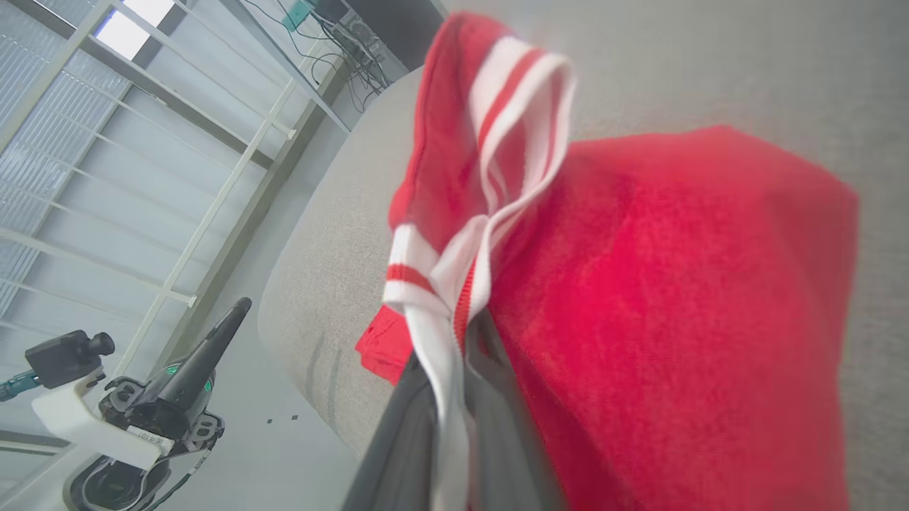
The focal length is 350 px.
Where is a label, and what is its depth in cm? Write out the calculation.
Position in the image: (146, 435)
Edge pixels: (135, 426), (171, 449)
Apparent size = sqrt((171 - 135)^2 + (449 - 426)^2) = 43 px
Actual size ≈ 2.8 cm
Distance = focal length * actual size / apparent size = 350 * 2.8 / 43 = 22.8 cm
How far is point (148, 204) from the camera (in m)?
1.496
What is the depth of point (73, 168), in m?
1.342
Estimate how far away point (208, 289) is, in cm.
166.9
